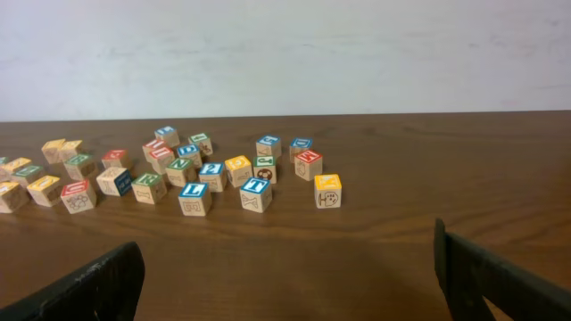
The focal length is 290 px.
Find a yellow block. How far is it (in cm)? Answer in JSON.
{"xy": [327, 182], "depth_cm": 36.1}
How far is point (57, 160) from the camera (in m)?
0.504
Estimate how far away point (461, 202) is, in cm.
35.9
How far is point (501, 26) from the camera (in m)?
0.504
